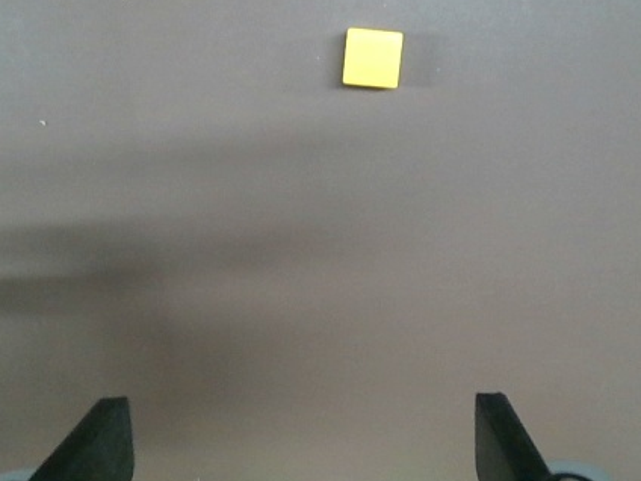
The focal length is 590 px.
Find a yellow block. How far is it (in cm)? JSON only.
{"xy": [374, 52], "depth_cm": 52.9}
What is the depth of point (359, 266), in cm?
62.6
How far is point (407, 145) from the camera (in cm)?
59.5
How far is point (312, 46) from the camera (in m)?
0.574
